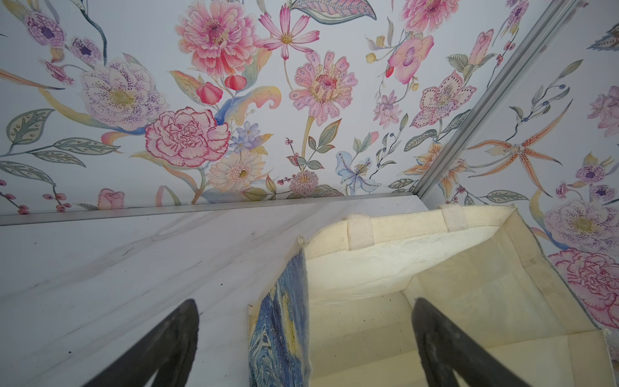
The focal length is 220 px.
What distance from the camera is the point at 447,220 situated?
280 mm

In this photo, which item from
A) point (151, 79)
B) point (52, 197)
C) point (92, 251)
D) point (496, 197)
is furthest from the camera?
point (496, 197)

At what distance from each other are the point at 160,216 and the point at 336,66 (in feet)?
1.562

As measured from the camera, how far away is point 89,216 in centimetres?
45.2

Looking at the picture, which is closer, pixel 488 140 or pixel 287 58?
pixel 287 58

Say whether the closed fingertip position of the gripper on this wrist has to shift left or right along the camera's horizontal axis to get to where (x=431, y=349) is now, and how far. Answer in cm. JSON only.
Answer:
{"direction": "right", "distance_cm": 4.8}

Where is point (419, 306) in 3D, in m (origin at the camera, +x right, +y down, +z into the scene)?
(0.048, 0.046, 0.091)

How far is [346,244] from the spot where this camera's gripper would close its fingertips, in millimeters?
132

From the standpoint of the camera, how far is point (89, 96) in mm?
341

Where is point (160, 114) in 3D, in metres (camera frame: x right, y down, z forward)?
(-0.263, -0.124, 0.390)

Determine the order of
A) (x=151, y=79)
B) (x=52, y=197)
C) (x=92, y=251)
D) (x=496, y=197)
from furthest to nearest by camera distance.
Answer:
(x=496, y=197)
(x=52, y=197)
(x=92, y=251)
(x=151, y=79)

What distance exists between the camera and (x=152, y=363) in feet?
0.223

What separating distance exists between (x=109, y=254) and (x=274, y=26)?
0.480 meters

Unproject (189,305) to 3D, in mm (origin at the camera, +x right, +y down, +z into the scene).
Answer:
(-49, 45, 90)

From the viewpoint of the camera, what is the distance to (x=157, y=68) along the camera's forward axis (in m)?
0.344

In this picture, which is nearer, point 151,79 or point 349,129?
point 151,79

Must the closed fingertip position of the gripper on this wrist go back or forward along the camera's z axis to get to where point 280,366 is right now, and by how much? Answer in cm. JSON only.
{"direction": "forward", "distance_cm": 10.3}

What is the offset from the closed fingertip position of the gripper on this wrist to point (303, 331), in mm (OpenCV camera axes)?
(-2, 43, 57)

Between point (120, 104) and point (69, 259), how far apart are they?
270mm

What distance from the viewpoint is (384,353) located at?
1.289 feet

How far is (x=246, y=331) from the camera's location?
1.224 feet

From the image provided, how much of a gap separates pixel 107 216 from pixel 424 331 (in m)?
0.597

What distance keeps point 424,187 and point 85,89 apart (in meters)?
0.910

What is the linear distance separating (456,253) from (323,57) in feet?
1.283

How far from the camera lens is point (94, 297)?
1.153 feet

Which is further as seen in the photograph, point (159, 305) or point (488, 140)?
point (488, 140)

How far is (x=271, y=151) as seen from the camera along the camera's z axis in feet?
1.698
